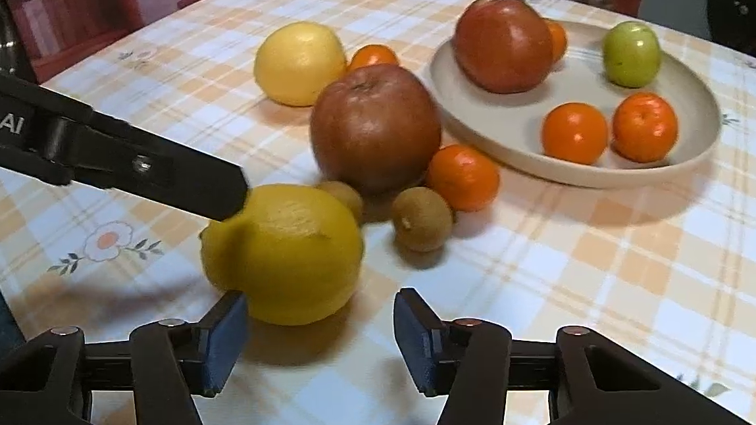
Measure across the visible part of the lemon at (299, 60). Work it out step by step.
Actual span ≈ 6.1 cm
Endpoints: (266, 95), (331, 29)
Span in pixels = √((331 - 266)² + (95 - 29)²) = 93 px
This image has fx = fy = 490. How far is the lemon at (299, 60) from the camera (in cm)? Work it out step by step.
Distance from the camera = focal length × actual span / span in pixels = 490 × 6.1 / 93 = 32.1 cm
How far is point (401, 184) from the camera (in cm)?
23.4
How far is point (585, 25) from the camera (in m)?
0.333
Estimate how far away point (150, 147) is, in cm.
13.0
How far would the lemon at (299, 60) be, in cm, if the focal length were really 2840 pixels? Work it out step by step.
Distance from the camera = focal length × actual span / span in pixels = 2840 × 6.1 / 93 = 186.3 cm
